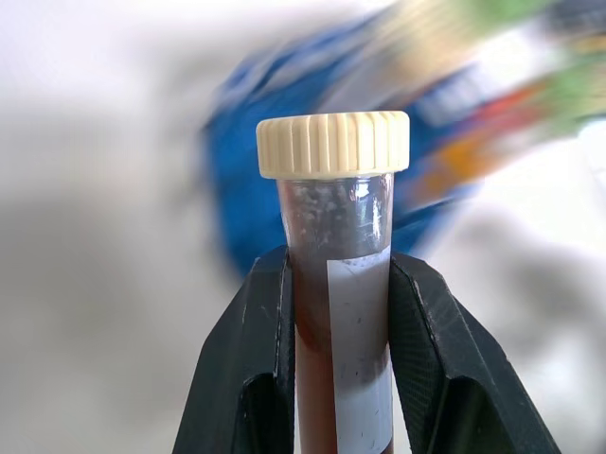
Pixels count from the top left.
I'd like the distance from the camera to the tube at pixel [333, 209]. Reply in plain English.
From the viewpoint of this photo, the tube at pixel [333, 209] is 7.7 centimetres away.
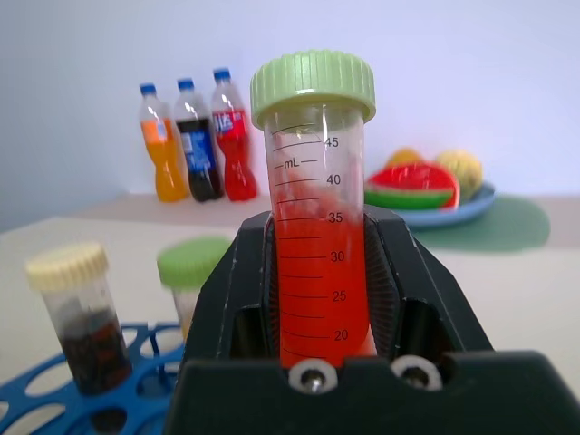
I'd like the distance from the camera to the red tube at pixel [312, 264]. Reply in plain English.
From the viewpoint of this photo, the red tube at pixel [312, 264] is 9.0 centimetres away.
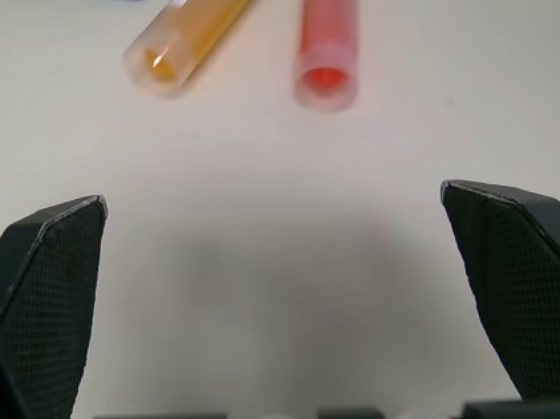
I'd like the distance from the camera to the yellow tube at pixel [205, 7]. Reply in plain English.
From the viewpoint of this photo, the yellow tube at pixel [205, 7] is 22.9 centimetres away.
